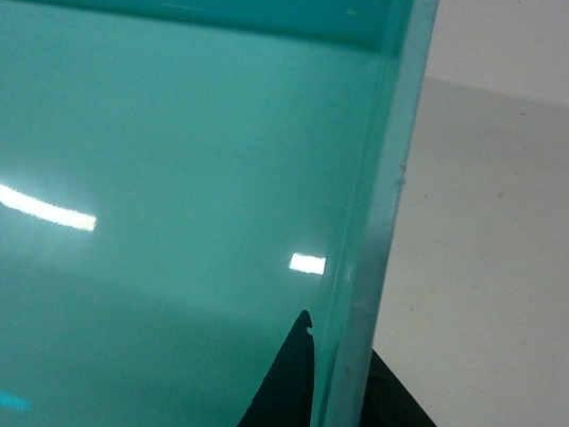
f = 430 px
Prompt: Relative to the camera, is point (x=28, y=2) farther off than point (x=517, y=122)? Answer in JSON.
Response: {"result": true}

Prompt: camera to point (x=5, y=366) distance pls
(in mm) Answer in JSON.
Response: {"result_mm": 164}

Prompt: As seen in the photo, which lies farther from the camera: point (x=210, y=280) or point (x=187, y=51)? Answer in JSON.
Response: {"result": "point (x=187, y=51)"}

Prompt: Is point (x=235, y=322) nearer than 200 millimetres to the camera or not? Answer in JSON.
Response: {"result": true}

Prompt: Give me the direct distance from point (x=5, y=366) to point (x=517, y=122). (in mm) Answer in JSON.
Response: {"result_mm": 234}

